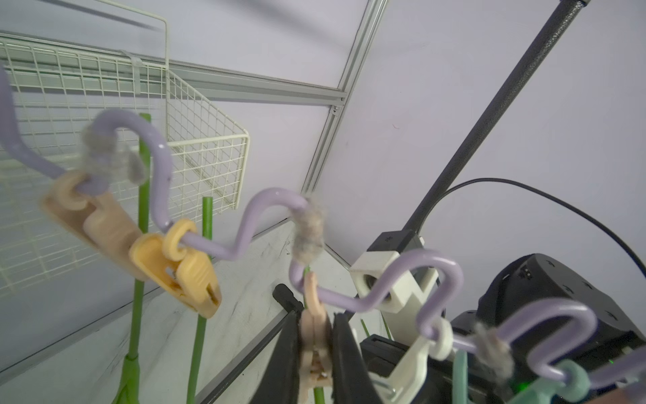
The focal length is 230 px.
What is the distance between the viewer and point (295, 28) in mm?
390

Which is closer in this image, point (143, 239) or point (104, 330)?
point (143, 239)

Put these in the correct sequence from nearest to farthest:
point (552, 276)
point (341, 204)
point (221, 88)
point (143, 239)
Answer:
point (143, 239) < point (552, 276) < point (221, 88) < point (341, 204)

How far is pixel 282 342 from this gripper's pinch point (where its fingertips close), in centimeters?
2.6

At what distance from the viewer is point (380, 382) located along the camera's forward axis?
12.7 centimetres

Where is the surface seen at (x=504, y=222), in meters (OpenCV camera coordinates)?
(0.400, 0.046, 0.484)

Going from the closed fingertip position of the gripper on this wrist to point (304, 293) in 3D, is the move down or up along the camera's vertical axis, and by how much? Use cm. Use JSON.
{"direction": "up", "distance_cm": 1.8}

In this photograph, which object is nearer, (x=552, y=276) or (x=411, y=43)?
(x=552, y=276)

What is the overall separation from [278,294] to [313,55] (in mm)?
488

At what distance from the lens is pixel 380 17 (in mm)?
514

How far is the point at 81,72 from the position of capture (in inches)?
7.96

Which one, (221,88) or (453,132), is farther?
(453,132)

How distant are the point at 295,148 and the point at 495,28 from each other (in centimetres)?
45.8

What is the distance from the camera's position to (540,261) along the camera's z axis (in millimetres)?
167

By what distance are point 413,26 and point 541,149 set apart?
344 mm

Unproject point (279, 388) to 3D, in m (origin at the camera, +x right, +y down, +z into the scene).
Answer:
(-0.009, 0.043, 0.055)

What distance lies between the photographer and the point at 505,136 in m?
0.448

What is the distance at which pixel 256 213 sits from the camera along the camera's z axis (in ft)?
0.253

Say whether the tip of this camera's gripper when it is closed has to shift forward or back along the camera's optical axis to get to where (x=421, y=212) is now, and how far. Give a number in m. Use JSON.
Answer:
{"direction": "forward", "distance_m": 0.198}

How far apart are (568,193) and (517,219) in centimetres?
8.6

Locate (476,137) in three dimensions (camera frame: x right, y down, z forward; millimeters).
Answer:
(168, -61, 240)

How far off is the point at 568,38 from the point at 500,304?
1.534ft

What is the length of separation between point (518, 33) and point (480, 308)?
474 mm

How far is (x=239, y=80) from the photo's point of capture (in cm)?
33.9

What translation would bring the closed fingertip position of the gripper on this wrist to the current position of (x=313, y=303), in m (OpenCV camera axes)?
(-0.002, -0.015, -0.012)

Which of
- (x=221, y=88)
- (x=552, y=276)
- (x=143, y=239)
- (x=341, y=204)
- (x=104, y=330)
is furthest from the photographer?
(x=341, y=204)

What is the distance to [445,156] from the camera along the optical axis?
0.515 m
